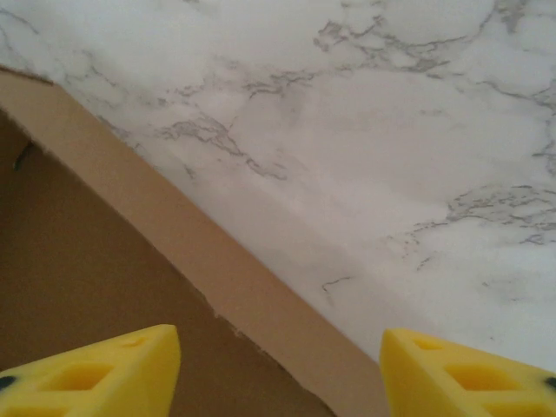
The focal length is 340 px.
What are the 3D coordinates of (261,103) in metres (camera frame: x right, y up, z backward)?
(-0.007, 0.048, -0.151)

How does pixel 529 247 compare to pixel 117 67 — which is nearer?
pixel 529 247

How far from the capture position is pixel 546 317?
13.3 centimetres

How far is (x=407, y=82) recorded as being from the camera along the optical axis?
13.6 cm

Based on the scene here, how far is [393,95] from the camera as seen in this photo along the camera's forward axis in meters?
0.138

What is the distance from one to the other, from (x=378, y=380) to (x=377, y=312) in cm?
2.8

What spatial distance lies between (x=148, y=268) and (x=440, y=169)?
13.9 centimetres

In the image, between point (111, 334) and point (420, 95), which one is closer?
point (420, 95)

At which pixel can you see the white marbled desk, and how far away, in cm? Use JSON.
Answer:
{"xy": [391, 130], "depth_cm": 13.9}

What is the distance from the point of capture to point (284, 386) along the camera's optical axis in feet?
0.517

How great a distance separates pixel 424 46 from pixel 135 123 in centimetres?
13.4

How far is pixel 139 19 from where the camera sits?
16.1cm

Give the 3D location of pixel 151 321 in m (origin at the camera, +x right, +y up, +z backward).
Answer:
(-0.063, -0.055, -0.170)

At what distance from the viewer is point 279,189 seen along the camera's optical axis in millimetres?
153

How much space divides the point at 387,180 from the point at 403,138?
0.059ft

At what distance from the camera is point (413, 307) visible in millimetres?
144

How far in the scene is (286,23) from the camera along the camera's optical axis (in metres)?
0.145

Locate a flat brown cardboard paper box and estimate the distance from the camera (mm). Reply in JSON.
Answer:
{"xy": [78, 287], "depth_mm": 176}

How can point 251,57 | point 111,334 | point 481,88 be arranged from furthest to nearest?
point 111,334, point 251,57, point 481,88
